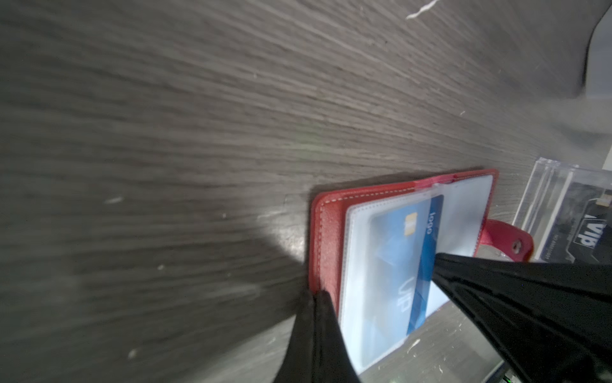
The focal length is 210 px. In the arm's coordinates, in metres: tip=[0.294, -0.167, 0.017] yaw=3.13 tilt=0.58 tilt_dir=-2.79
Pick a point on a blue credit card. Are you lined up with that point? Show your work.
Blue credit card: at (393, 265)
Spot straight below the gripper: (307, 307)
Error right in the picture ~ 0.044 m
Error up in the picture ~ 0.010 m
Picture right, in the arm's axes = (cos(yaw), sin(yaw)) = (cos(3.13), sin(3.13)) = (-1.000, 0.012)
Picture up, in the arm's axes = (-sin(yaw), cos(yaw)) = (-0.012, -1.000)
Move = error right * picture right + error up * picture up = 0.044 * (-1.000, 0.012) + 0.010 * (-0.012, -1.000) = (-0.044, -0.009) m
Goal = tip + move = (0.294, -0.167) + (-0.044, -0.009) = (0.250, -0.176) m
Distance to move = sqrt((-0.044)**2 + (-0.009)**2) = 0.045 m
Lined up (within 0.02 m)? 0.045 >= 0.02, so no
